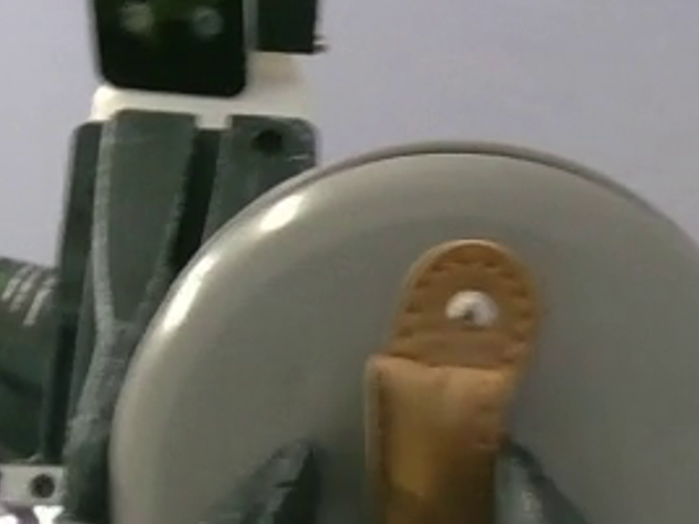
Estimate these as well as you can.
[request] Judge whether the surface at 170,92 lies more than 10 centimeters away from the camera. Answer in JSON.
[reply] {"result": true}
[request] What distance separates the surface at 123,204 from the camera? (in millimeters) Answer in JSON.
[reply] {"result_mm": 235}
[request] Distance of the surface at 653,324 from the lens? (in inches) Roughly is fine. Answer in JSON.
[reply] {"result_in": 6}
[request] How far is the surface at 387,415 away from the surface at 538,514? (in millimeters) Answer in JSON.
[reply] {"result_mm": 31}
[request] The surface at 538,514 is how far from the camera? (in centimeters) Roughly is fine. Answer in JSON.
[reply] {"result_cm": 11}
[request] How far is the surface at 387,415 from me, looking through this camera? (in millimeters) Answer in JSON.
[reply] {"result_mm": 135}
